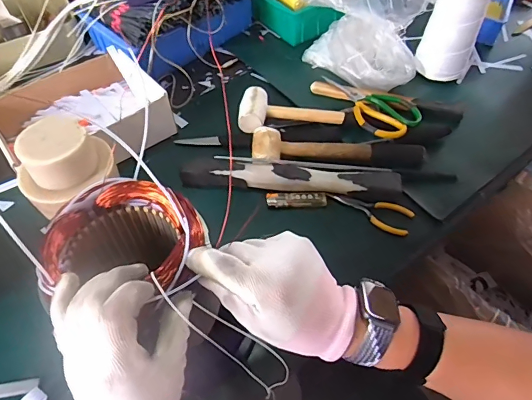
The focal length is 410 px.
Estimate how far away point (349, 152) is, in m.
0.61
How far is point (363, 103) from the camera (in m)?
0.68
